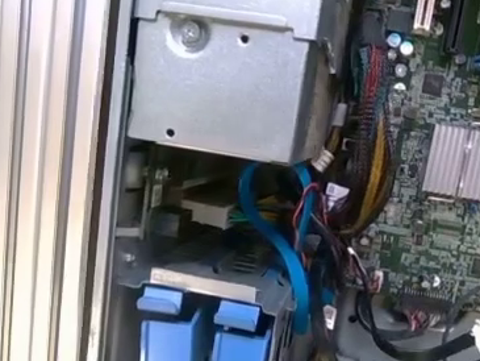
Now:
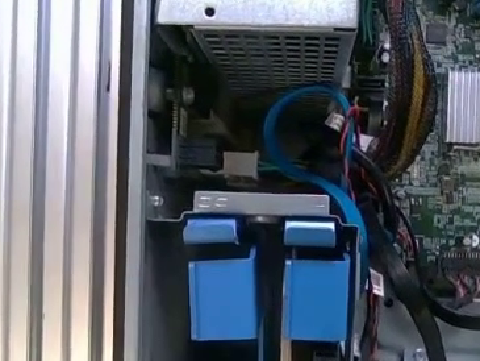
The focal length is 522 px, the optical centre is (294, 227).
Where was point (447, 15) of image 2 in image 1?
[447, 67]
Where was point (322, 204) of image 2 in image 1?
[251, 293]
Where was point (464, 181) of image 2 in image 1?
[436, 227]
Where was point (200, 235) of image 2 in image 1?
[149, 306]
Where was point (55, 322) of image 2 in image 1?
[73, 286]
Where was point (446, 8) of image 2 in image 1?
[447, 60]
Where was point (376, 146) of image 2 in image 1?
[339, 208]
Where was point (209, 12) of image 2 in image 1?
[170, 133]
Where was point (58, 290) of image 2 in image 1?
[76, 260]
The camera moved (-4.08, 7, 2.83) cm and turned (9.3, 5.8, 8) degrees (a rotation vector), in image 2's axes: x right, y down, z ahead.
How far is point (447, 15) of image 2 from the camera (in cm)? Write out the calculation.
Match in image 1: (447, 67)
Lens distortion: small
Corrected for the turn = (447, 67) rotated by (-9.3, -5.8, -8) degrees = (370, 143)
Parallax in y = 143 - 15 = 128 px
Pixels from centre = 143 - 227 = -84 px
Depth = (focal length × move down - pixels from centre × move ahead) / parallax = (522 × 7 - (-84) × 2.83) / 128 = (3654 - (-237.72)) / 128 = 3891.72 / 128 = 30.4 cm
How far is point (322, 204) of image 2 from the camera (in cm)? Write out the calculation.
Match in image 1: (251, 293)
Lens distortion: small
Corrected for the turn = (251, 293) rotated by (-9.3, -5.8, -8) degrees = (211, 392)
Parallax in y = 392 - 204 = 188 px
Pixels from centre = 392 - 227 = 165 px
Depth = (focal length × move down - pixels from centre × move ahead) / parallax = (522 × 7 - 165 × 2.83) / 188 = (3654 - 466.95) / 188 = 3187.05 / 188 = 17.0 cm
